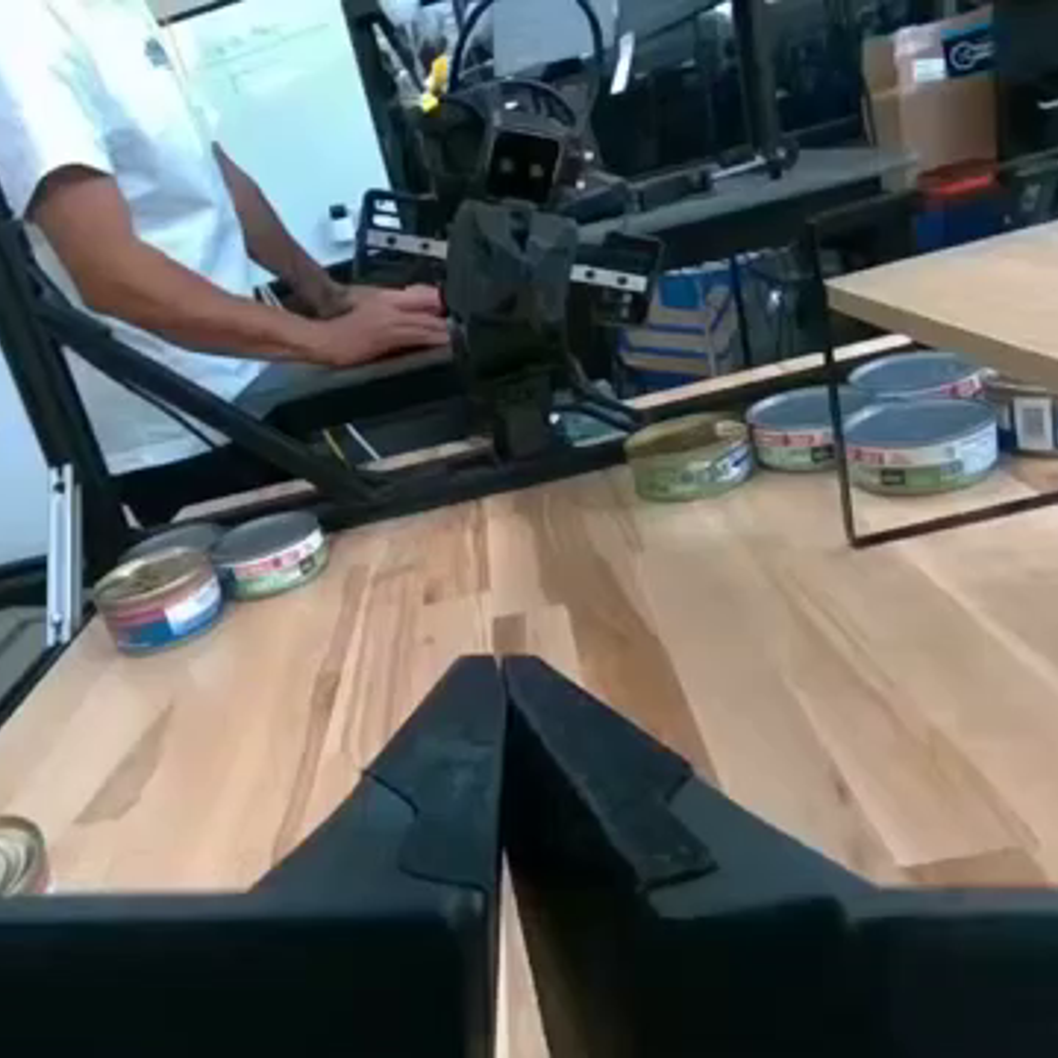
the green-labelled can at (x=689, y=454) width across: 7.8 centimetres.
